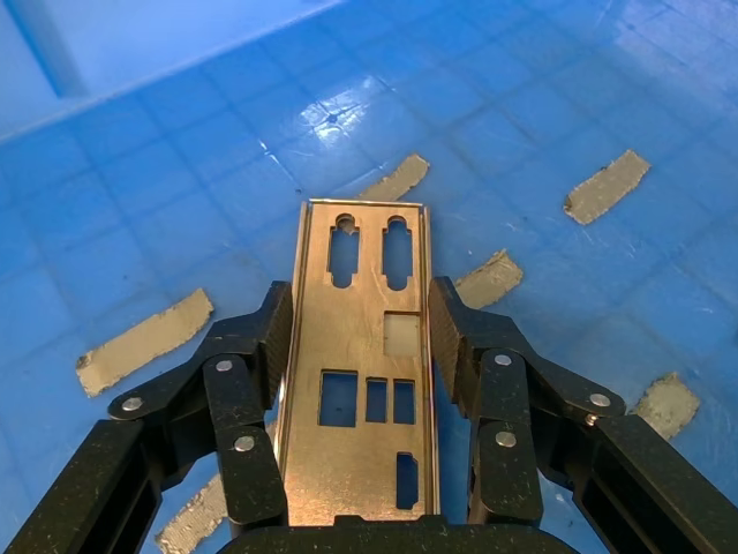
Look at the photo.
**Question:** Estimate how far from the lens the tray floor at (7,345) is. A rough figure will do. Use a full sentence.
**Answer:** Looking through the camera, the tray floor at (7,345) is about 7 in away.

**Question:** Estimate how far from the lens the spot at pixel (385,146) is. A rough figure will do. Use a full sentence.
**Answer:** Looking through the camera, the spot at pixel (385,146) is about 10 in away.

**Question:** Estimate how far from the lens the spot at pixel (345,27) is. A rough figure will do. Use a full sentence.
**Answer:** Looking through the camera, the spot at pixel (345,27) is about 12 in away.

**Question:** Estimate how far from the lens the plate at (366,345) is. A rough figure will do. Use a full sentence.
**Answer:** Looking through the camera, the plate at (366,345) is about 7 in away.

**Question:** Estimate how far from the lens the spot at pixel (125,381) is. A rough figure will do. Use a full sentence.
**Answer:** Looking through the camera, the spot at pixel (125,381) is about 7 in away.

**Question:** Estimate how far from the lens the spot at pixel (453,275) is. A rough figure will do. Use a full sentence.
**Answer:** Looking through the camera, the spot at pixel (453,275) is about 8 in away.

